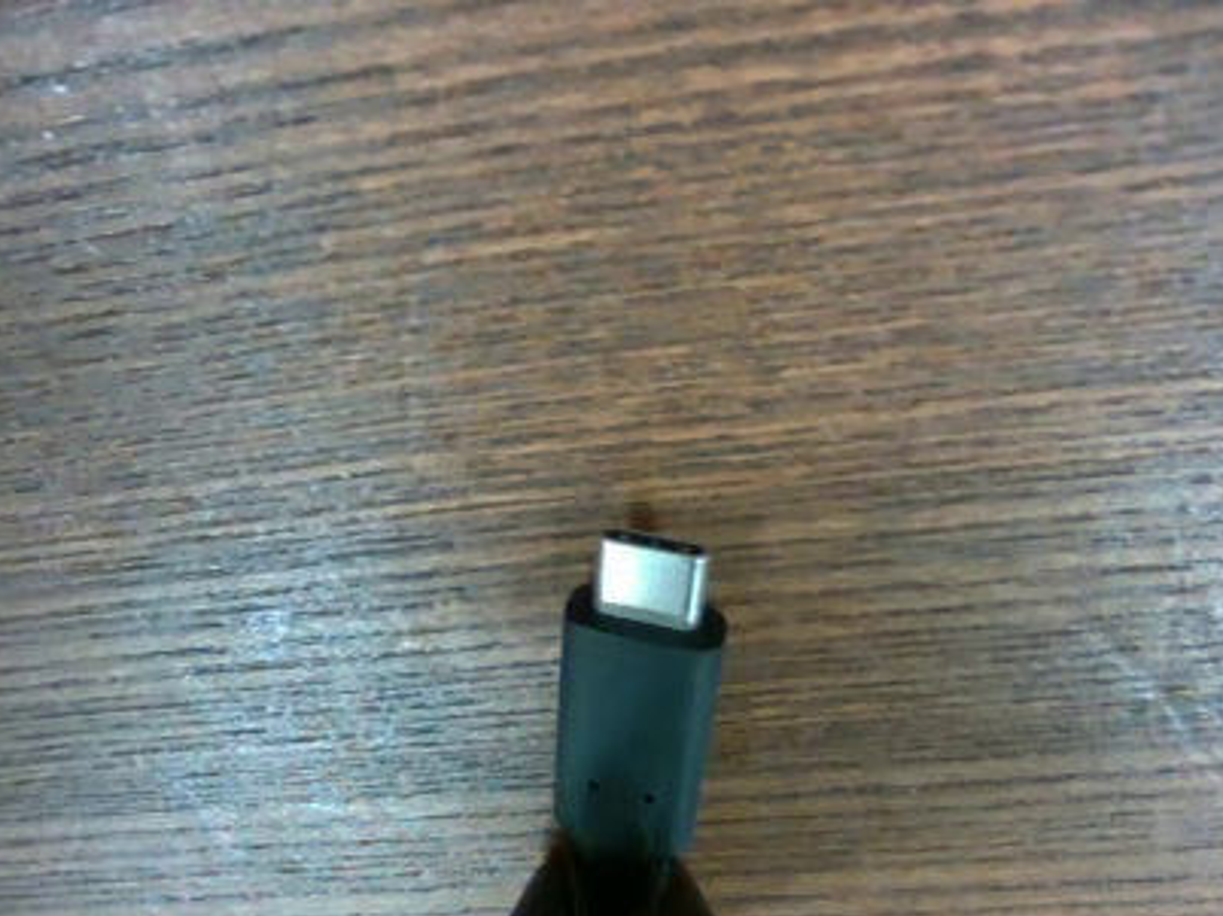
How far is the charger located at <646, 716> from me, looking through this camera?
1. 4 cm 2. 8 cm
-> 2.
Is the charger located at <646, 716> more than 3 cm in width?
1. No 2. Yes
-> 1.
